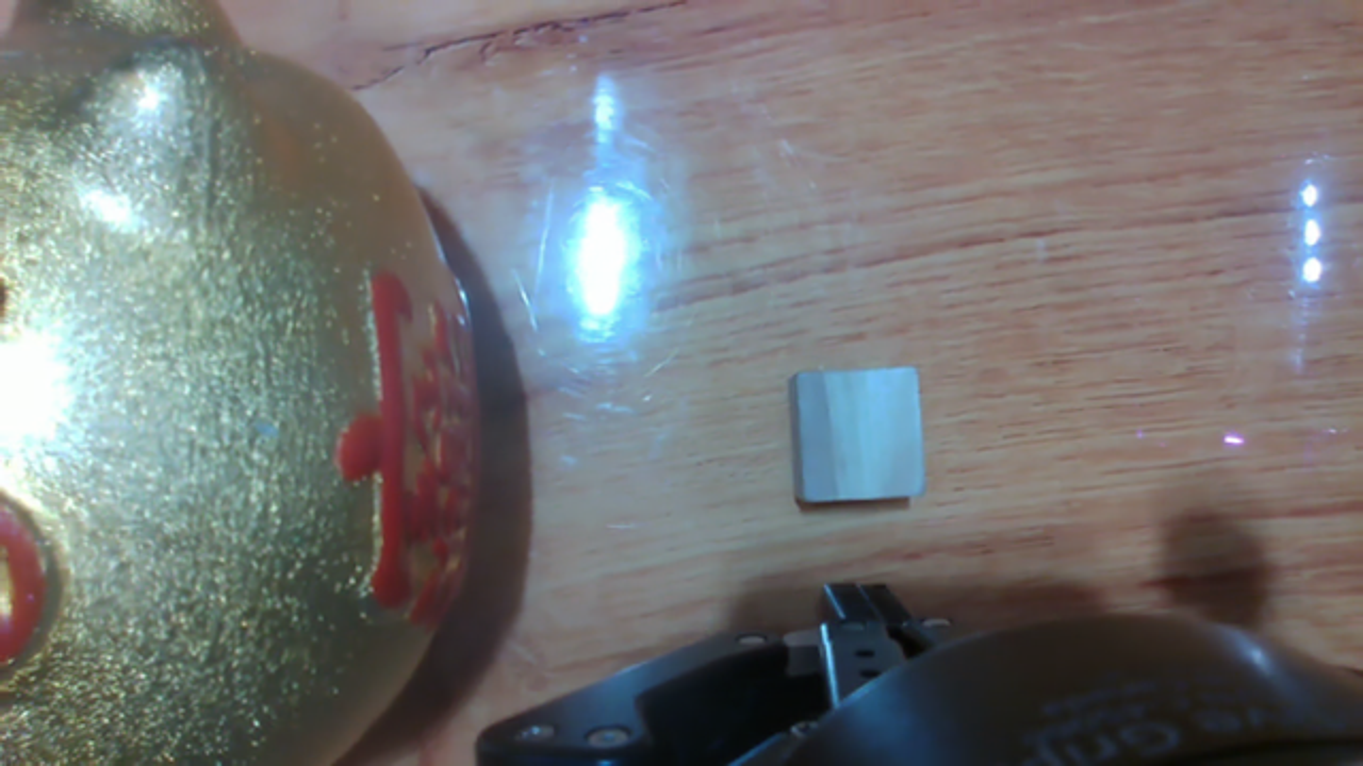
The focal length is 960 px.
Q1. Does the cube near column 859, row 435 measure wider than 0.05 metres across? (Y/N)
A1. N

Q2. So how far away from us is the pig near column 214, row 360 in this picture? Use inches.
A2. About 5.5 inches.

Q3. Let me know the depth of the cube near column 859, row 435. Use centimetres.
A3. I'd say 21.8 centimetres.

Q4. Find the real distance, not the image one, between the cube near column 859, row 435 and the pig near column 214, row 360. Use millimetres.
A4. Somewhere around 133 millimetres.

